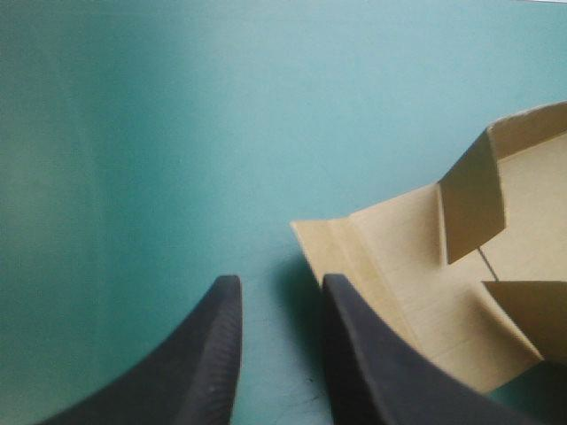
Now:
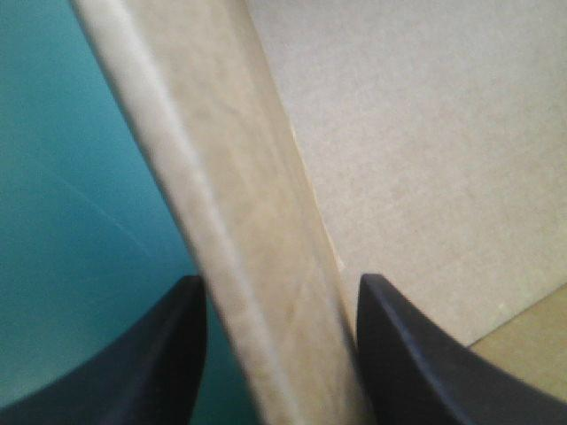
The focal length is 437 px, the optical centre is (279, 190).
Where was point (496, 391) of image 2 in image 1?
on the gripper
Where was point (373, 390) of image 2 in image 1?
on the gripper
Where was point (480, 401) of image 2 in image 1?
on the gripper
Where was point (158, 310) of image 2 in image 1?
on the gripper
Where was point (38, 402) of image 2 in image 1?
on the gripper
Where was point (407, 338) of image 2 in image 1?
on the gripper
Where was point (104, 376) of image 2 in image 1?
on the gripper
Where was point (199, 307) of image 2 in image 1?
on the gripper
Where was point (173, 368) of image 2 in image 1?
on the gripper
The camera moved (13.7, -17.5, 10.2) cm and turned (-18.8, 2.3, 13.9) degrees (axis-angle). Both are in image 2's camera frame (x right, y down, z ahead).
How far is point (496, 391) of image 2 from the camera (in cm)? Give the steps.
Same point in image 1: it moves with the camera, so can't triangulate
Estimated depth ≈ 6.7 cm
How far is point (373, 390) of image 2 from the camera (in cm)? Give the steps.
Same point in image 1: it moves with the camera, so can't triangulate
Estimated depth ≈ 10.4 cm
